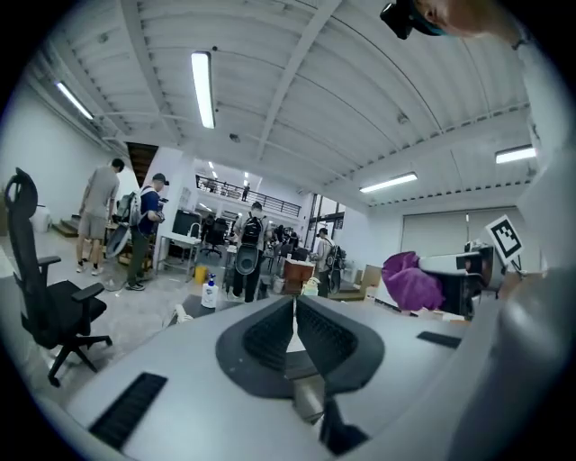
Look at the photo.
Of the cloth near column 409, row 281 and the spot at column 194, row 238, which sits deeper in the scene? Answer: The spot at column 194, row 238
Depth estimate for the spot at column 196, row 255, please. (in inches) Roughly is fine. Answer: About 94 in
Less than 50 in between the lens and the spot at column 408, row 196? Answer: No
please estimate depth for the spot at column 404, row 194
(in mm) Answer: About 2813 mm
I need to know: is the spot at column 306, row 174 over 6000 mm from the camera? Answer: No
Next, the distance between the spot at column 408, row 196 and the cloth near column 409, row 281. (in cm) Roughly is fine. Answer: About 407 cm
